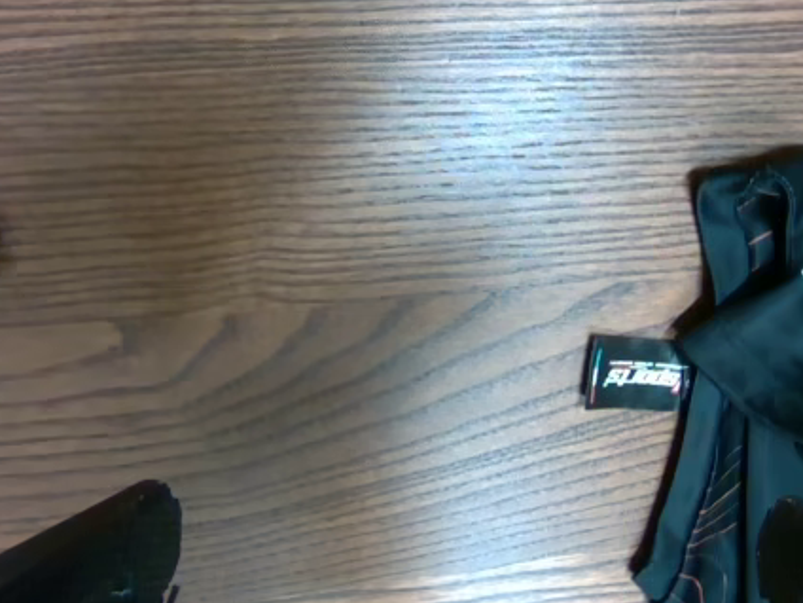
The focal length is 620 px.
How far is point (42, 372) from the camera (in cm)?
21.3
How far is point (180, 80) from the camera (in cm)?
19.7
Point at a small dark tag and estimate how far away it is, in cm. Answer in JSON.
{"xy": [637, 376], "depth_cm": 24.6}
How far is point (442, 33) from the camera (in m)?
0.20
